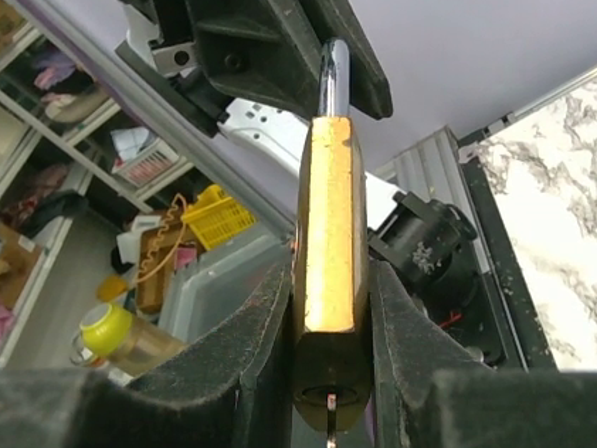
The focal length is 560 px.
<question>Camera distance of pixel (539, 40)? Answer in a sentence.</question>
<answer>From where the picture was taken, pixel (539, 40) is about 0.7 metres away.</answer>
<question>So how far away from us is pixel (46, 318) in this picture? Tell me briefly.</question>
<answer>The image puts pixel (46, 318) at a depth of 2.6 metres.</answer>
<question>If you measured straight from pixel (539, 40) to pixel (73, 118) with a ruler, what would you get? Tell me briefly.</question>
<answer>Going straight from pixel (539, 40) to pixel (73, 118) covers 2.1 metres.</answer>
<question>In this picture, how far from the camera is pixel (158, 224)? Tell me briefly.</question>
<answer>Pixel (158, 224) sits 2.5 metres from the camera.</answer>
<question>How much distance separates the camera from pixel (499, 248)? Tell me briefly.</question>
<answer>The z-distance from the camera to pixel (499, 248) is 0.6 metres.</answer>
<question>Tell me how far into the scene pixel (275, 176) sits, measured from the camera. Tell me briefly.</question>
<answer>The range from the camera to pixel (275, 176) is 0.9 metres.</answer>
